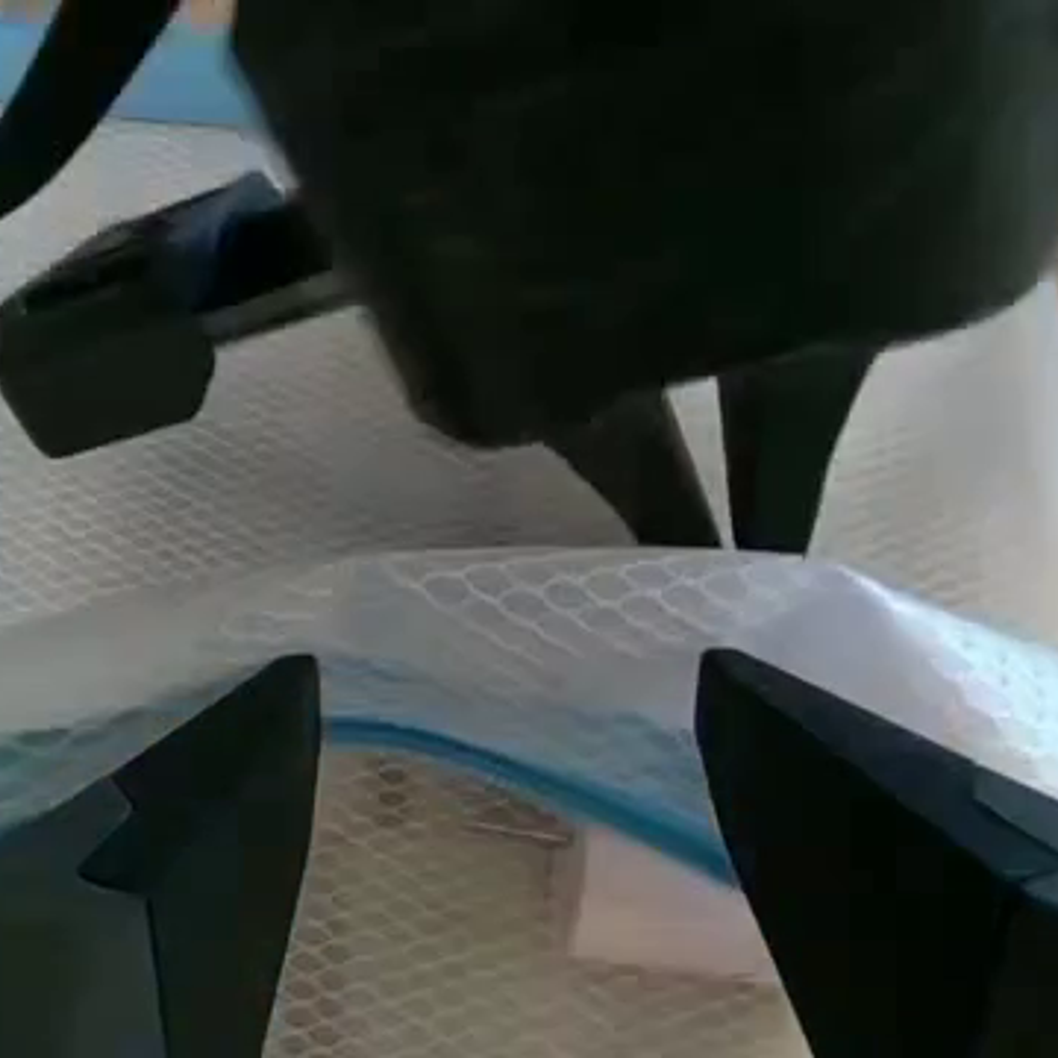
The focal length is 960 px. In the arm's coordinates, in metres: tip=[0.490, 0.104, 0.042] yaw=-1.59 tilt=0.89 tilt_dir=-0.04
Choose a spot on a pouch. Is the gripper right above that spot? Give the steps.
Pouch: pixel (498, 624)
Going straight down, the gripper lands at: (481, 814)
Error right in the picture ≈ 0.000 m
Error up in the picture ≈ 0.018 m
Picture right, in the arm's axes = (cos(yaw), sin(yaw)) = (cos(-1.59), sin(-1.59)) = (-0.019, -1.000)
Picture up, in the arm's axes = (-sin(yaw), cos(yaw)) = (1.000, -0.019)
Move = error right × picture right + error up × picture up = 0.000 × (-0.019, -1.000) + 0.018 × (1.000, -0.019) = (0.018, 0.000) m
New position = tip + move = (0.490, 0.104) + (0.018, 0.000) = (0.508, 0.104) m
Distance to move = √(0.018² + 0.000²) = 0.018 m
Lined up (within 0.02 m)? 0.018 < 0.02, so yes
